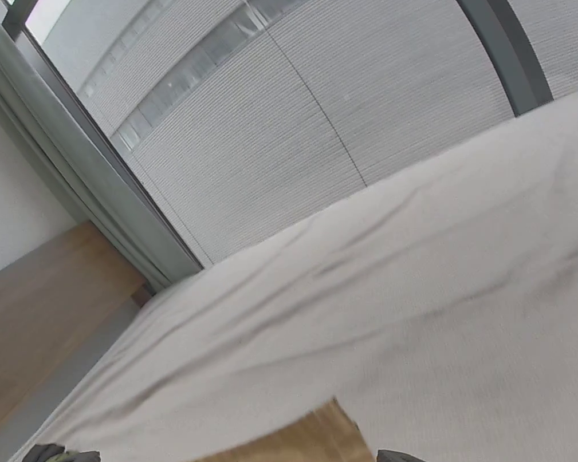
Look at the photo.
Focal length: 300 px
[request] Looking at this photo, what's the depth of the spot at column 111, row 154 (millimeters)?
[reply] approx. 1141 mm
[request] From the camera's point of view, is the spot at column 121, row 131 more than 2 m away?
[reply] no
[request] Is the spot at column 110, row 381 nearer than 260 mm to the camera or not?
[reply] no
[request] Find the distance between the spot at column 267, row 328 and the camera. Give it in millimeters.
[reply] approx. 431 mm
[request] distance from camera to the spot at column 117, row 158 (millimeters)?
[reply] approx. 1159 mm
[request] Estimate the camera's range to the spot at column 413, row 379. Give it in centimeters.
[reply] approx. 22.0 cm
